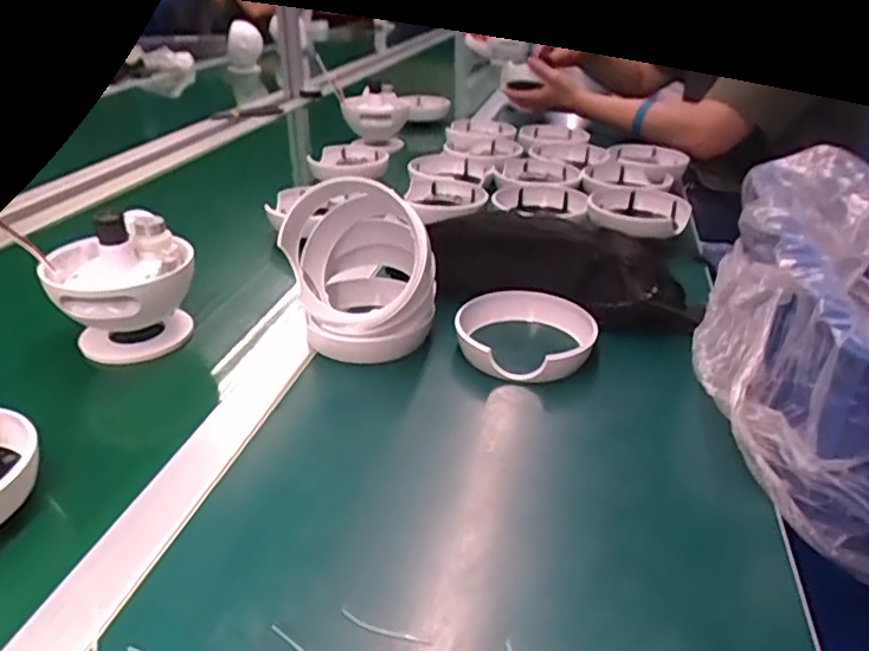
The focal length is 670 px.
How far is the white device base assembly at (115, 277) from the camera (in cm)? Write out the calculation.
Edges: (36, 272), (194, 272)
Actual size ≈ 13.7 cm
Size in the image = 194 − 36 = 158 px
Distance from the camera = focal length × actual size ÷ size in the image = 670 × 13.7 ÷ 158 = 58.1 cm
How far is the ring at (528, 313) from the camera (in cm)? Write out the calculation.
Edges: (455, 333), (598, 333)
Actual size ≈ 12.2 cm
Size in the image = 598 − 455 = 143 px
Distance from the camera = focal length × actual size ÷ size in the image = 670 × 12.2 ÷ 143 = 57.2 cm
